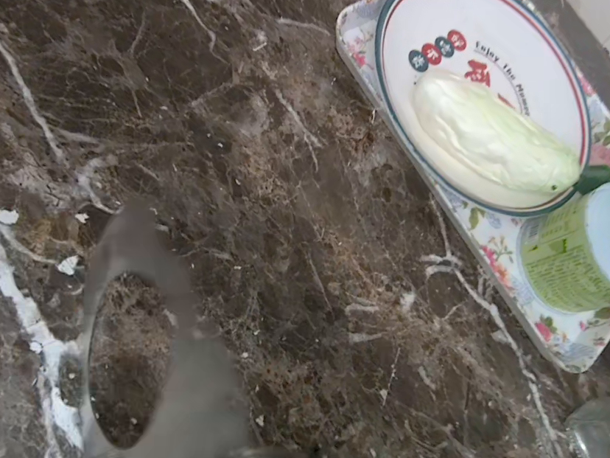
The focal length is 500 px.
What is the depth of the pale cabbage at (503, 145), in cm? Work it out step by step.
True size: about 12.6 cm
Edge pixels: (416, 82), (563, 189)
Apparent size = sqrt((563 - 416)^2 + (189 - 82)^2) = 182 px
Distance = focal length * true size / apparent size = 500 * 12.6 / 182 = 34.6 cm
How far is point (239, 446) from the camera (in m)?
0.258
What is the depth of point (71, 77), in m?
0.291
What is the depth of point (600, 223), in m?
0.323
